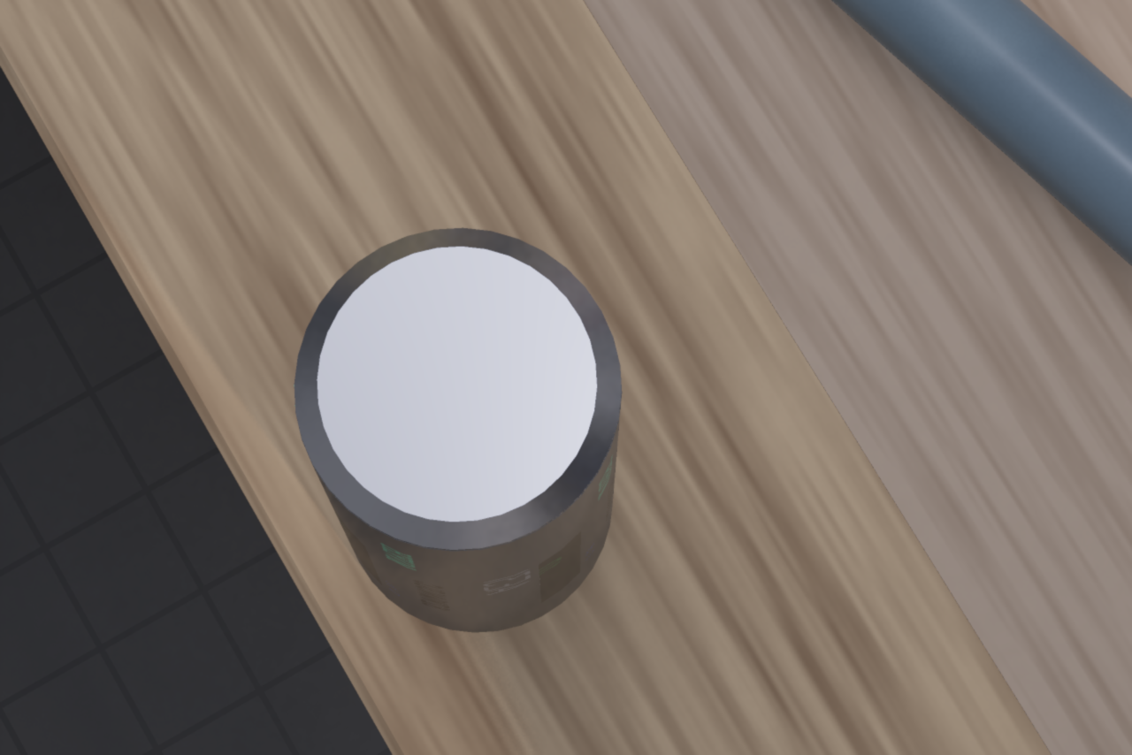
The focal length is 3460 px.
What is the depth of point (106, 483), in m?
1.483
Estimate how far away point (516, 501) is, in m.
0.553
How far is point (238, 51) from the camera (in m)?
0.705
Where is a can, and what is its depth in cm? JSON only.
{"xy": [464, 424], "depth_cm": 55.5}
